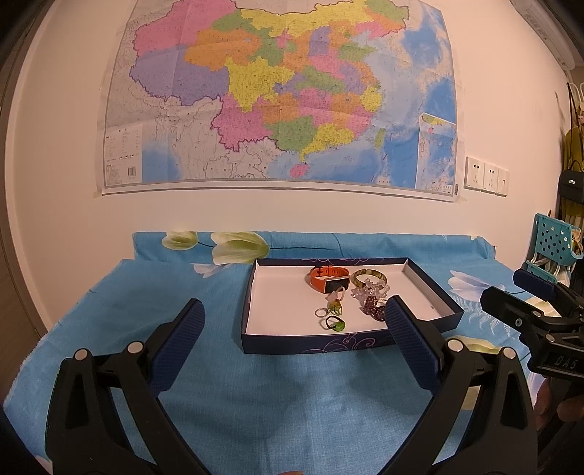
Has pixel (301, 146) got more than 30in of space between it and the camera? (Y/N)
N
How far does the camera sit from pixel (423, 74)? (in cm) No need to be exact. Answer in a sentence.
Pixel (423, 74) sits 37cm from the camera.
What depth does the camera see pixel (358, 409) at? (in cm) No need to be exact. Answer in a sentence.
In this image, the depth of pixel (358, 409) is roughly 15cm.
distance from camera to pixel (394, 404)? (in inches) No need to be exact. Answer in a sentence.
The z-distance from the camera to pixel (394, 404) is 6in.
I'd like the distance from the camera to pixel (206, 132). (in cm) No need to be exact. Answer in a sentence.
Pixel (206, 132) sits 40cm from the camera.
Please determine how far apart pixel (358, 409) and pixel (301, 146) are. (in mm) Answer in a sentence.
Taking depth into account, pixel (358, 409) and pixel (301, 146) are 433mm apart.
